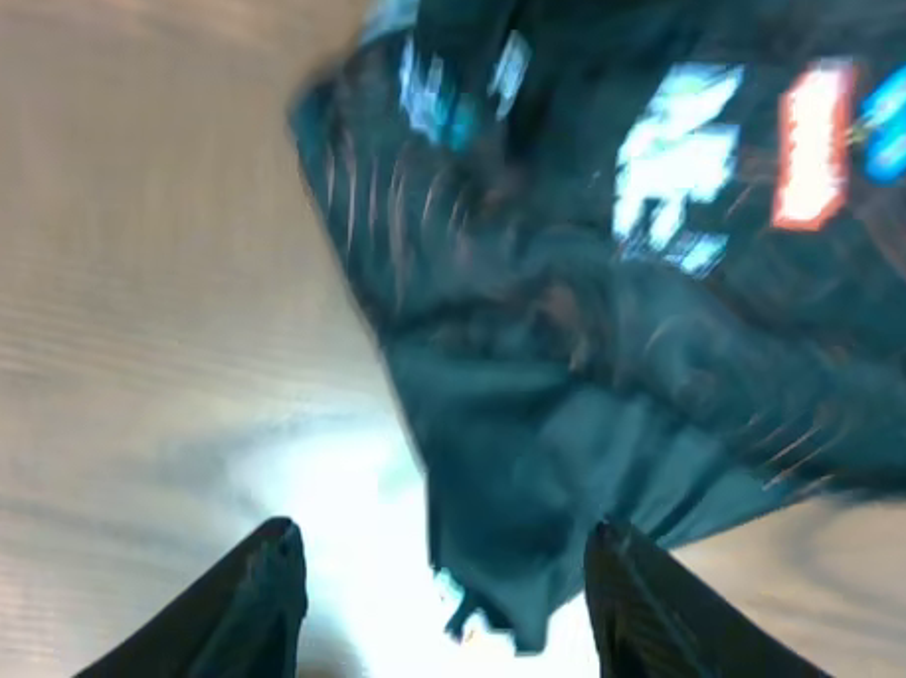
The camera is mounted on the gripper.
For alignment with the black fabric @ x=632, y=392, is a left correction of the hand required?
No

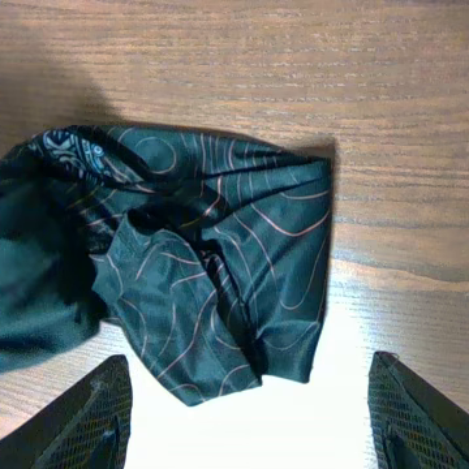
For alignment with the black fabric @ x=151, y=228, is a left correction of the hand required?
Yes

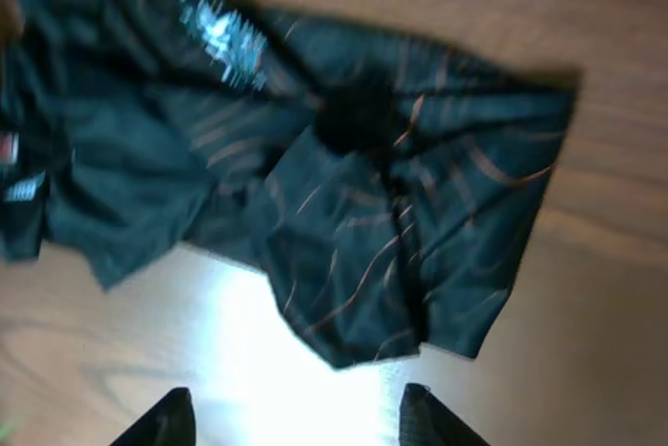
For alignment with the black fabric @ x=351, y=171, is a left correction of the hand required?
No

